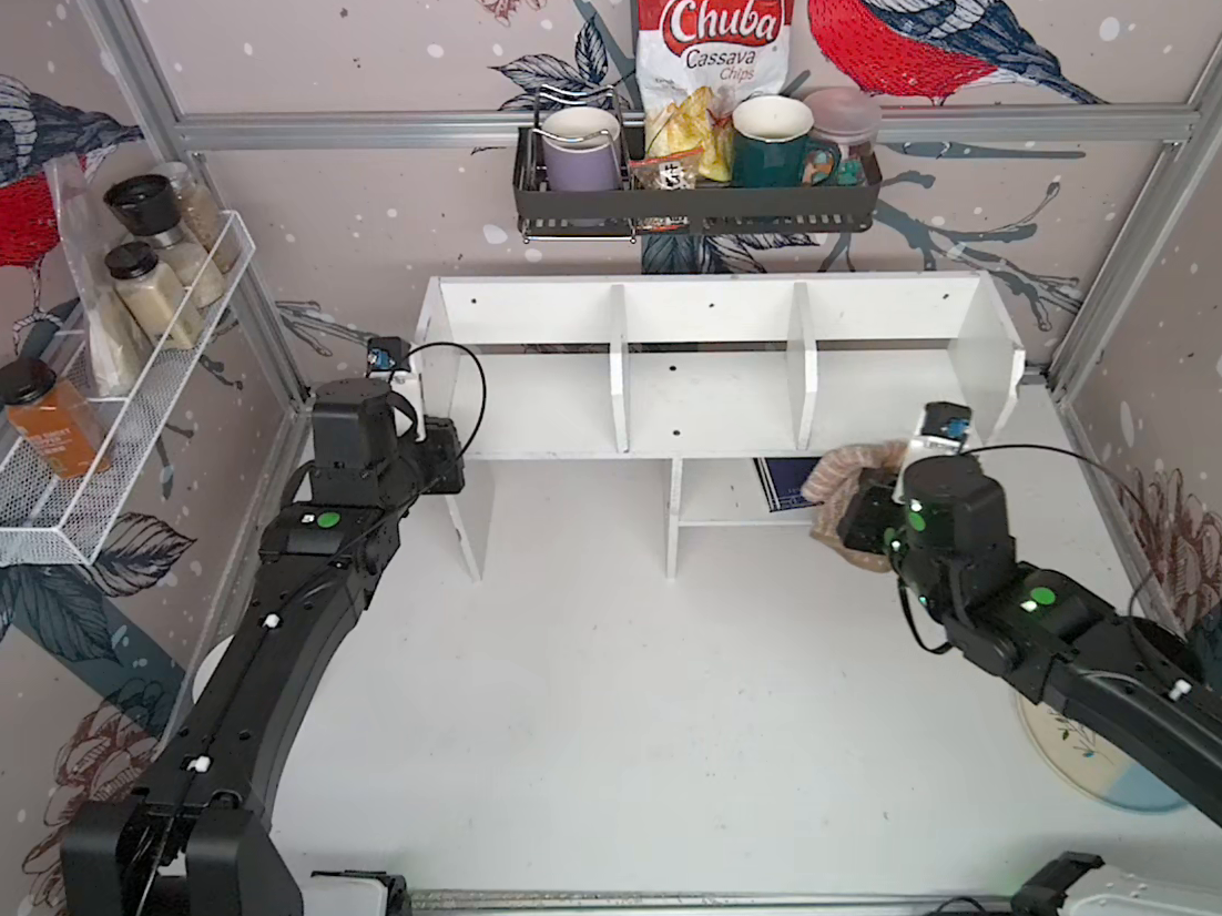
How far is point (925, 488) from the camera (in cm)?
58.2
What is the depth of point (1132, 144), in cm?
101.5
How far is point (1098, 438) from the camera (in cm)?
120.8
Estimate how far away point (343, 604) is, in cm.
54.5
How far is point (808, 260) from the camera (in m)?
1.151
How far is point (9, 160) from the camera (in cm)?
73.1
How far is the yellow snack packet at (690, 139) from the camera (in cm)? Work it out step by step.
Edge pixels: (690, 91), (690, 187)
Actual size ≈ 9.5 cm
Size in the image = 187 − 91 = 96 px
Focal length ≈ 810 px
Distance = focal length × actual size / size in the image = 810 × 9.5 / 96 = 80.2 cm
